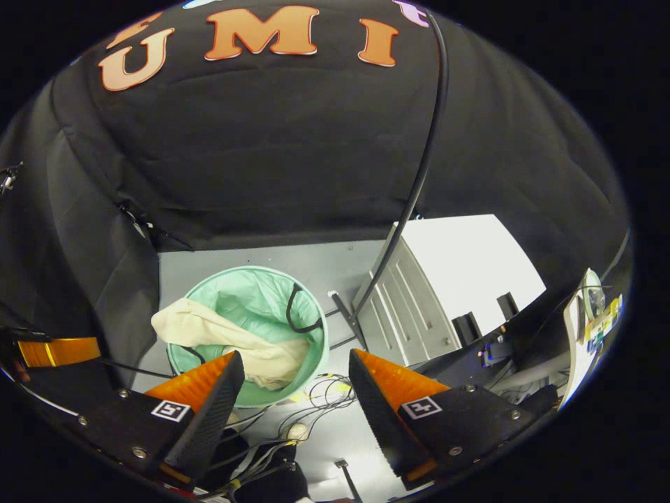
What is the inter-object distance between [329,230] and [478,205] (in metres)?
1.005

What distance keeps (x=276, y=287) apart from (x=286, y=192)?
0.523m

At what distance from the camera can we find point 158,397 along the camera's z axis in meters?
0.056

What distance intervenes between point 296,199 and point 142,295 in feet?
3.142

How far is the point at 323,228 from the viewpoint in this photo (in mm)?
1141

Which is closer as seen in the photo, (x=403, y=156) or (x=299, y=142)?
(x=299, y=142)

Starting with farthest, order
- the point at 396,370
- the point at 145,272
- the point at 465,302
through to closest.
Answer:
the point at 145,272
the point at 465,302
the point at 396,370

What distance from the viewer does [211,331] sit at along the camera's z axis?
508 millimetres

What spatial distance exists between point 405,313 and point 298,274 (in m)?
0.680

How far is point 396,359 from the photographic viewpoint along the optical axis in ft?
1.947

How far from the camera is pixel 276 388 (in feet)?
1.903

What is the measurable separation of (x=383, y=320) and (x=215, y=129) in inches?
37.31

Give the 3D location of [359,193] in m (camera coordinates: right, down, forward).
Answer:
(0.119, -0.304, 0.993)

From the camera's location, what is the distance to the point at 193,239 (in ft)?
3.311

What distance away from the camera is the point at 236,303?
63.4 cm

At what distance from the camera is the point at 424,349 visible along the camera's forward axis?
0.455 metres

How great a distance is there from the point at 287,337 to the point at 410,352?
466mm

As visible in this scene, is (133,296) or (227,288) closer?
(227,288)

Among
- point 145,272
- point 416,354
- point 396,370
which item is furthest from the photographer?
point 145,272

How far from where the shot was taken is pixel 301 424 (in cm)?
58.0

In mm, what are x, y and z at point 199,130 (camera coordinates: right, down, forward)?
(-455, -503, 569)

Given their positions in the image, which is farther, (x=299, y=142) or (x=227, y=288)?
(x=299, y=142)

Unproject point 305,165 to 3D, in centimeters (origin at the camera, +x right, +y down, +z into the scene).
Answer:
(-10.6, -38.8, 82.0)
